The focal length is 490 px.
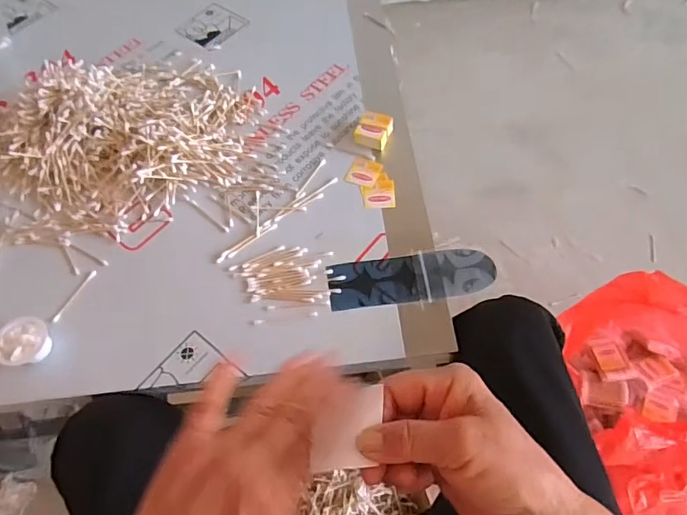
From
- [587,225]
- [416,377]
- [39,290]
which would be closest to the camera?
[416,377]

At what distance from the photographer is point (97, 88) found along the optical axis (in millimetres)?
680

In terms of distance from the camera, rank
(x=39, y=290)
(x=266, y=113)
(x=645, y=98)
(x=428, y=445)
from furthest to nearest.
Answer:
(x=645, y=98) > (x=266, y=113) > (x=39, y=290) > (x=428, y=445)

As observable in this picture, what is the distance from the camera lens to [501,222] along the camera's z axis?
113.8 cm

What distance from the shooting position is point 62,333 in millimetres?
557

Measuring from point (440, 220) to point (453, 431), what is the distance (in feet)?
3.089

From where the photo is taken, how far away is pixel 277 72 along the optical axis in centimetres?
75.4

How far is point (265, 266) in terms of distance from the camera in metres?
0.585

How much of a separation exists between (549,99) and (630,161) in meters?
0.279

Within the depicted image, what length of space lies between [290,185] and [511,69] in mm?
1030

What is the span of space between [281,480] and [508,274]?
896 millimetres

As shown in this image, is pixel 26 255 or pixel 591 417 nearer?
pixel 26 255

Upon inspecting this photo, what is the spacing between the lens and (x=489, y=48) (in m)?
1.432

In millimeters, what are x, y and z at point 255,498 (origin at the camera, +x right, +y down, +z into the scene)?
(-47, 128, 260)

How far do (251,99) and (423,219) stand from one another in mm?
318

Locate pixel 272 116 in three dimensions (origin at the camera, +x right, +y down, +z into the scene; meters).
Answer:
(-0.102, -0.203, 0.706)

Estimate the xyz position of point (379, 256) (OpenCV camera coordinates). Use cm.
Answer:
(4.3, -0.1, 58.7)

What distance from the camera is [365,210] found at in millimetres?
619

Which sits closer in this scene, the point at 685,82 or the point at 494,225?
the point at 494,225

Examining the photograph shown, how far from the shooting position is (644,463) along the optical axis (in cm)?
71.7

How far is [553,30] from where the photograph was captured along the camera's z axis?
1.437m

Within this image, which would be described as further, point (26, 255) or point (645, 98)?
point (645, 98)

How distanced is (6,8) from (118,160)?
0.460m
